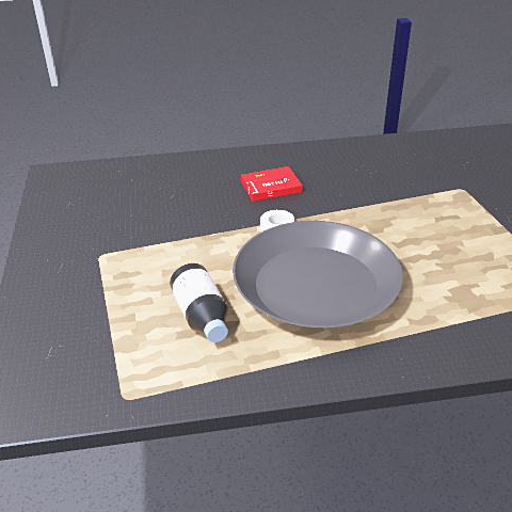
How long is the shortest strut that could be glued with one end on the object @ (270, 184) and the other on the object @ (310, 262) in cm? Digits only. 13.4
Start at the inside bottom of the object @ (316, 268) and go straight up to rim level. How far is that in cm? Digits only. 3.1
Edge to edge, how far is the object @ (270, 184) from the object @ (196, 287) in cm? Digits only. 25.9
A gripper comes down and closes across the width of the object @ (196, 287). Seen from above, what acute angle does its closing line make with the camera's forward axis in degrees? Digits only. 67
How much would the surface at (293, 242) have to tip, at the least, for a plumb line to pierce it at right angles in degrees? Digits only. 41
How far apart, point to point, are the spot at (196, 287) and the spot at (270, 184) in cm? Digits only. 37.0
